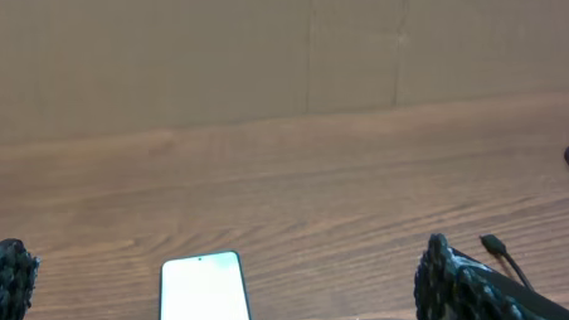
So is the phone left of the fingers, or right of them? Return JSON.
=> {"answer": "left"}
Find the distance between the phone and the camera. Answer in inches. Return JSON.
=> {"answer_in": 13.2}
